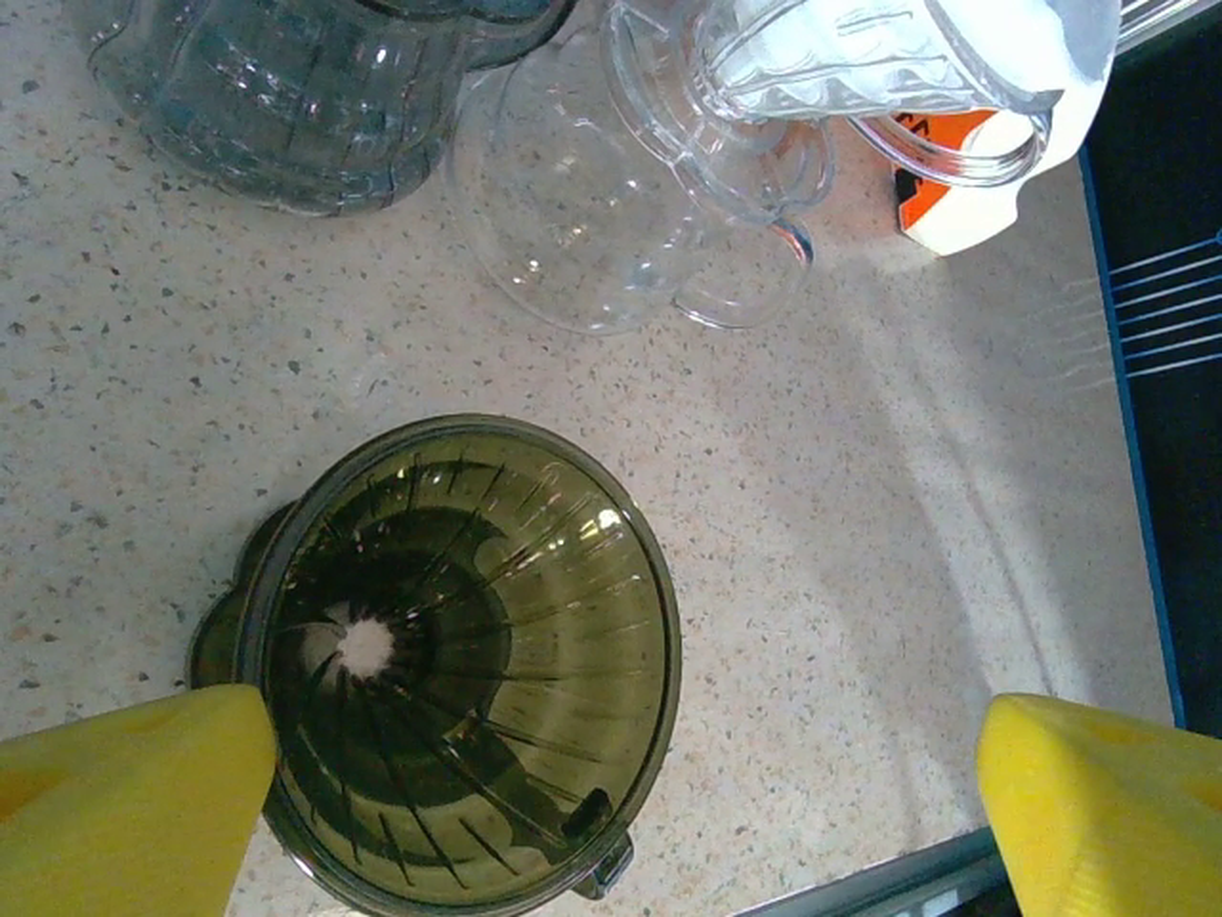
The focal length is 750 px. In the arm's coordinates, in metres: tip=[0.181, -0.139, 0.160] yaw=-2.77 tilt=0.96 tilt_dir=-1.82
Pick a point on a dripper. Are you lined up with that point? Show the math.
Dripper: at (470, 660)
Spot straight below the gripper: (303, 686)
Error right in the picture ≈ 0.046 m
Error up in the picture ≈ 0.007 m
Picture right, in the arm's axes = (cos(yaw), sin(yaw)) = (cos(-2.77), sin(-2.77)) = (-0.932, -0.363)
Picture up, in the arm's axes = (-sin(yaw), cos(yaw)) = (0.363, -0.932)
Move = error right * picture right + error up * picture up = 0.046 * (-0.932, -0.363) + 0.007 * (0.363, -0.932) = (-0.040, -0.023) m
Target = tip + move = (0.181, -0.139) + (-0.040, -0.023) = (0.141, -0.162) m
Distance to move = sqrt((-0.040)^2 + (-0.023)^2) = 0.046 m
Lined up (within 0.02 m)? 0.046 >= 0.02, so no
